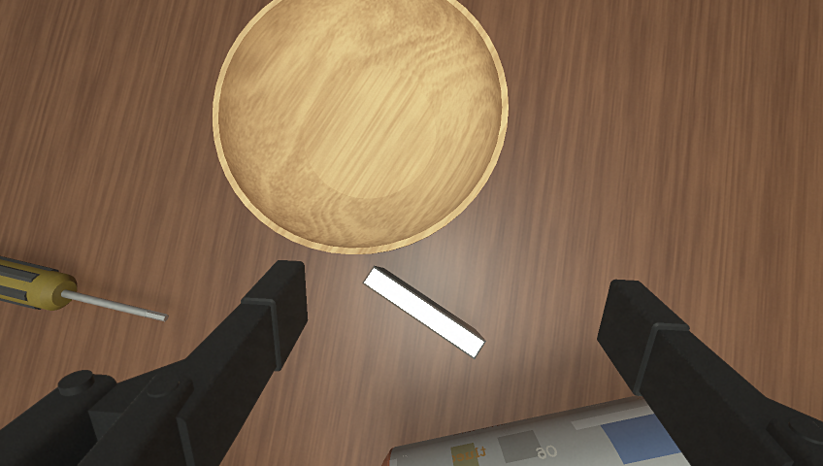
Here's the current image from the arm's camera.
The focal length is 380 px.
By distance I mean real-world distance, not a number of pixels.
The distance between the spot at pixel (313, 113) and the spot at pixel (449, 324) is 0.131 metres.
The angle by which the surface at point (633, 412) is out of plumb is 11 degrees.
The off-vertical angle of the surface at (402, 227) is 44 degrees.
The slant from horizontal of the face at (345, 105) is 0 degrees.
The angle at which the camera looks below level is 83 degrees.
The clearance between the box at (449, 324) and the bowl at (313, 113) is 0.005 metres.
